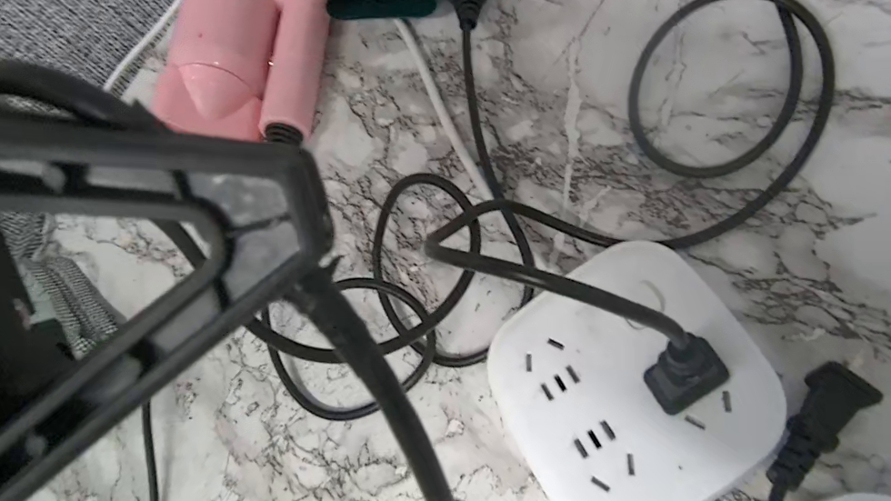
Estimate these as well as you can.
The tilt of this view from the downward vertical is 32 degrees.
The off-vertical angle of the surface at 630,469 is 89 degrees.
